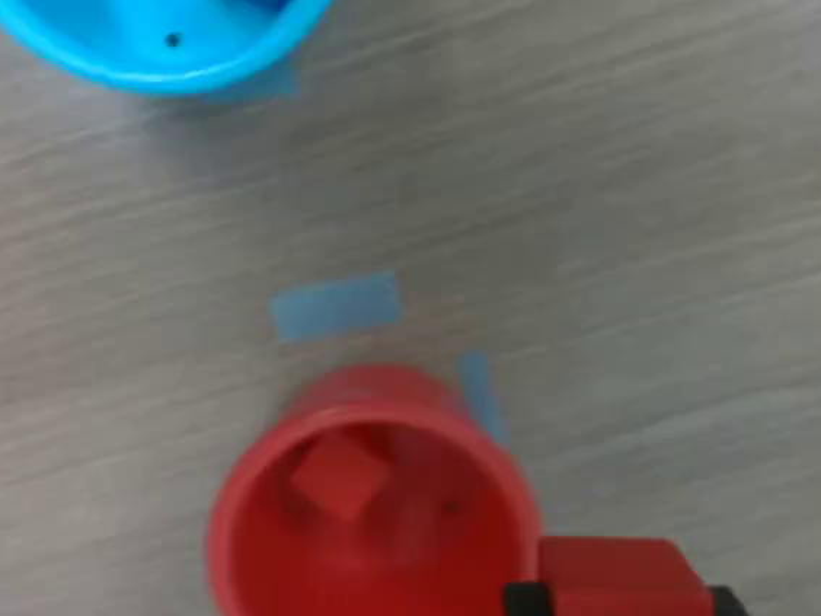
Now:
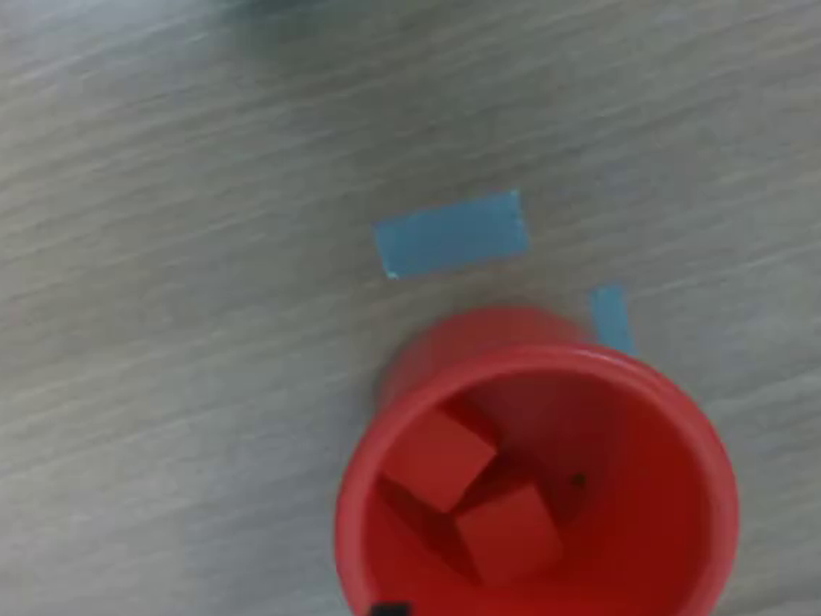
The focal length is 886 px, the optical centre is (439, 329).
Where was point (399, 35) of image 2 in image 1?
[289, 142]
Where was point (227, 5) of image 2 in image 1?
[147, 116]
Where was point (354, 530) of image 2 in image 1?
[221, 560]
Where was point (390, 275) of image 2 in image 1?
[284, 339]
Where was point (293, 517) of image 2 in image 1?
[200, 544]
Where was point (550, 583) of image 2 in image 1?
[409, 605]
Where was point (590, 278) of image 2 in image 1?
[455, 345]
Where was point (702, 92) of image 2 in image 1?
[545, 194]
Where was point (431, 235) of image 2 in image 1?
[319, 306]
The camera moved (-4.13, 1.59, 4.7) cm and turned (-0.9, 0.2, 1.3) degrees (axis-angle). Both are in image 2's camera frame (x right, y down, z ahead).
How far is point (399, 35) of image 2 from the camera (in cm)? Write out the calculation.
Match in image 1: (289, 142)
Lens distortion: small
Without the rotation = (289, 142) rotated by (0.9, -0.2, -1.3) degrees = (281, 131)
Parallax in x = 281 - 399 = -118 px
Pixels from centre = 281 - 439 = -158 px
Depth = (focal length · move right - pixels from centre · move ahead) / parallax = (886 · (-4.13) - (-158) · 4.7) / (-118) = (-3659.18 - (-742.6)) / (-118) = -2916.58 / (-118) = 24.7 cm
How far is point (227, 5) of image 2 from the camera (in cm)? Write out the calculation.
Match in image 1: (147, 116)
Lens distortion: small
Without the rotation = (147, 116) rotated by (0.9, -0.2, -1.3) degrees = (137, 108)
Parallax in y = 108 - 5 = 103 px
Pixels from centre = 108 - 329 = -221 px
Depth = (focal length · move down - pixels from centre · move ahead) / parallax = (886 · 1.59 - (-221) · 4.7) / 103 = (1408.74 - (-1038.7)) / 103 = 2447.44 / 103 = 23.8 cm
